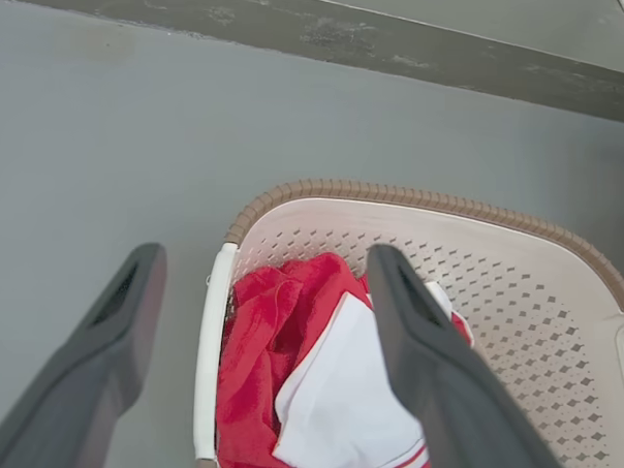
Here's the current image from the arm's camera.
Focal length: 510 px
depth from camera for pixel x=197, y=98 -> Approx. 50.3 cm.
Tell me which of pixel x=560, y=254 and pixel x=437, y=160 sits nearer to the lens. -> Pixel x=560, y=254.
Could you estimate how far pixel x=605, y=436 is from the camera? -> Approx. 35.3 cm.
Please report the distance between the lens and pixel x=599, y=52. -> Approx. 63.5 cm.
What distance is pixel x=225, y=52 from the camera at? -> Approx. 54.3 cm.
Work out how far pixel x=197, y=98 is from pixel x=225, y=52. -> Approx. 7.7 cm.
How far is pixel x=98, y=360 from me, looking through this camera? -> Approx. 7.3 cm.
